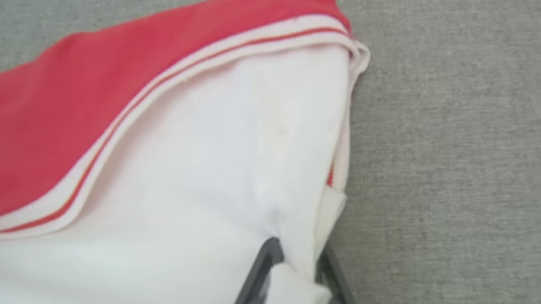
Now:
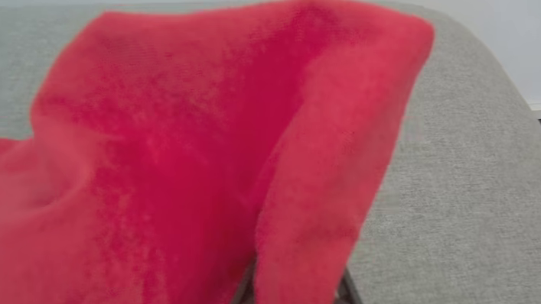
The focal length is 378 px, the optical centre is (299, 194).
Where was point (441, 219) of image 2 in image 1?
out of view
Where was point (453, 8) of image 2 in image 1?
out of view
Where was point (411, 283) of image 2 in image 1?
out of view
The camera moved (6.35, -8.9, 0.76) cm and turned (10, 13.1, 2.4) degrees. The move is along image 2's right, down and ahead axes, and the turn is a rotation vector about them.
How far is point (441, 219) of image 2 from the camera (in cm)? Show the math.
In image 1: out of view, so can't triangulate
Depth ≈ 20.4 cm
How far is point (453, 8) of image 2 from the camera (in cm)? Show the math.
In image 1: out of view, so can't triangulate
Depth ≈ 48.4 cm
